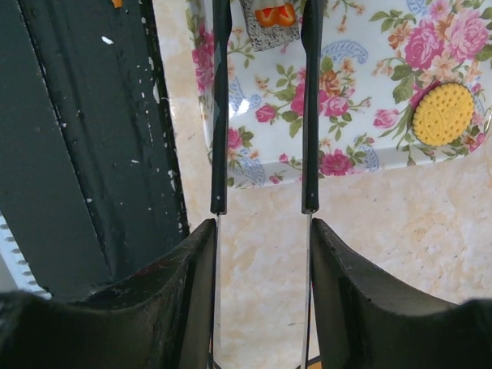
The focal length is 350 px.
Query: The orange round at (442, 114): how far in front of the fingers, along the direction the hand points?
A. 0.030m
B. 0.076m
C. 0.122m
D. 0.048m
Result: C.
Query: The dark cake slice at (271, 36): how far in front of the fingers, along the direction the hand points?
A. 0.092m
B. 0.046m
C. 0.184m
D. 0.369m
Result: A.
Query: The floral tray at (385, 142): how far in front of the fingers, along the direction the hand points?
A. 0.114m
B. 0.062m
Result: A.
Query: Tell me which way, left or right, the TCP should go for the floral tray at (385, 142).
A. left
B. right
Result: B.
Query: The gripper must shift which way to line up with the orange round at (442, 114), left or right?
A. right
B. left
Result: A.
